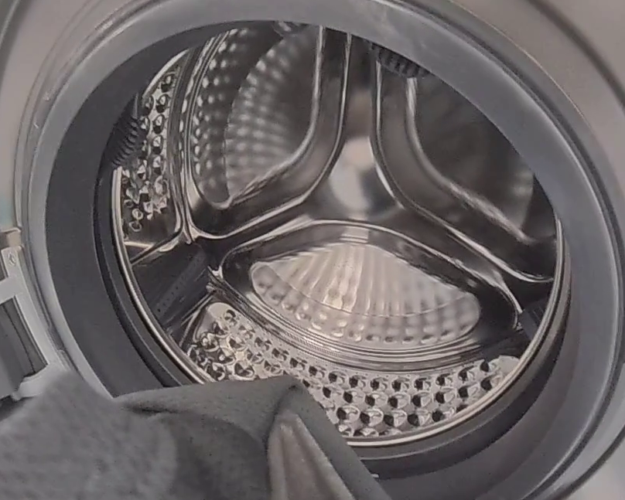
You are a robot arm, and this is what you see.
Operator: Need the closer of the point at column 571, row 65 and the point at column 192, row 250 to the camera.
Robot: the point at column 571, row 65
Operator: How far is it from the point at column 571, row 65 over to the point at column 431, row 150, in millimetres? Don't use digits.
Robot: three hundred millimetres
Operator: Which is nearer to the camera, would you say: the point at column 431, row 150 or the point at column 319, row 272?
Robot: the point at column 431, row 150
Operator: Note to self: check how much farther the point at column 496, row 355 is from the camera than the point at column 560, row 456. I need it in millimetres. Don't use digits.
Robot: two hundred eighty-nine millimetres
Operator: what is distance of the point at column 233, row 67 to the camera
I need it in millimetres. Don't use digits.
Robot: four hundred forty-nine millimetres
